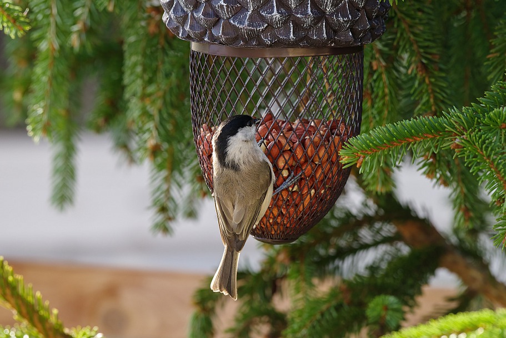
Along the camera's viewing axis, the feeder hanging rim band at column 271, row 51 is 536 mm out.
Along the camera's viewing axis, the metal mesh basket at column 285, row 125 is 576 mm out.
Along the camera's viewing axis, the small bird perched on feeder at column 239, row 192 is 601 mm out.
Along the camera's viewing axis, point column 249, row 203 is 597 mm out.
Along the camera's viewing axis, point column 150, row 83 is 705 mm out.
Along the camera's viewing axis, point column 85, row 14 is 670 mm out.
